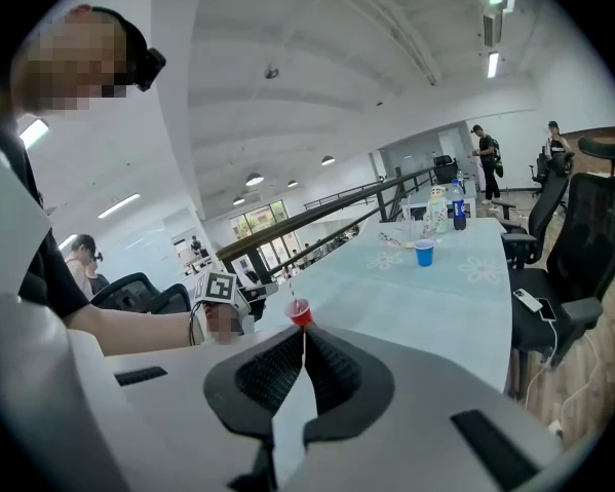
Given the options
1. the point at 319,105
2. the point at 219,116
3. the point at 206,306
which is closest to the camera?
the point at 206,306

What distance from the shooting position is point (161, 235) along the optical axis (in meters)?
3.64

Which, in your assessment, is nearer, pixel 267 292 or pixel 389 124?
pixel 267 292

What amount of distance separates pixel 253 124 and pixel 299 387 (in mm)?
4846

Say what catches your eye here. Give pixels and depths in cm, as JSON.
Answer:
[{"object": "cup", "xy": [301, 313], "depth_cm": 40.9}]

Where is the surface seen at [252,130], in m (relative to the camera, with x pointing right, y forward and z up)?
(-1.508, 3.526, 3.162)

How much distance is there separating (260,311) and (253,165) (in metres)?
5.98

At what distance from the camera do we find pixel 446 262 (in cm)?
47.1

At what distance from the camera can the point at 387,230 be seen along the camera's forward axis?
3.222 feet

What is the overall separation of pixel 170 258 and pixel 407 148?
8.31 m

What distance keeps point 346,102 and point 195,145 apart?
447.2 cm

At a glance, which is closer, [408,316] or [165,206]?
[408,316]

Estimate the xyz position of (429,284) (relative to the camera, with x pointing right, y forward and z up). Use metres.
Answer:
(0.399, 0.426, -0.125)

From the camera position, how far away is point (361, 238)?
102.8cm

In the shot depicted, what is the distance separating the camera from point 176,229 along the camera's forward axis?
4002mm

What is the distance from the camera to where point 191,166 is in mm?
1786

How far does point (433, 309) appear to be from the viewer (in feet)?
1.10

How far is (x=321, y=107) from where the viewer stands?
3.63 metres
